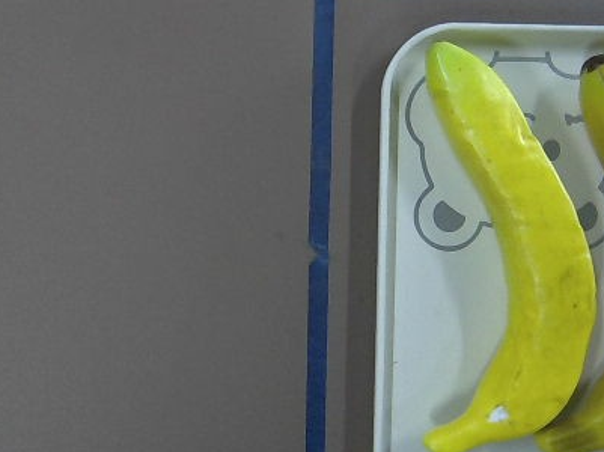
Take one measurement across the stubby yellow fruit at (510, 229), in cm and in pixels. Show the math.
Actual span ~ 16.4 cm
Edge pixels: (510, 439), (511, 94)
Span in the image = sqrt((511 - 510)**2 + (439 - 94)**2) = 345 px
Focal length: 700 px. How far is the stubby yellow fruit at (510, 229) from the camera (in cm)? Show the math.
Distance = focal length * actual span / span in the image = 700 * 16.4 / 345 = 33.3 cm
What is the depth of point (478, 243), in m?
0.352
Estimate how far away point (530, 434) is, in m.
0.358
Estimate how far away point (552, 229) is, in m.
0.320
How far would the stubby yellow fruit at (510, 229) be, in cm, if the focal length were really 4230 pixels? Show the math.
Distance = focal length * actual span / span in the image = 4230 * 16.4 / 345 = 201.1 cm
